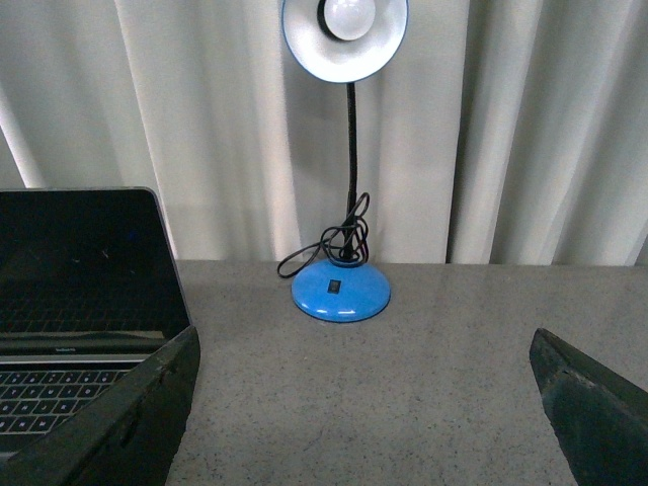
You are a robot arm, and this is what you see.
Estimate the camera's range to the laptop @ [123, 291]. Answer in m. Reply in plain English.
=> The distance between the camera and the laptop @ [123, 291] comes out to 0.433 meters.
How much left-right adjustment before the fingers are lined up with the laptop @ [123, 291] in m? Reply in plain English.
=> Laterally, the laptop @ [123, 291] lies away from the gripper tips by 0.226 meters left.
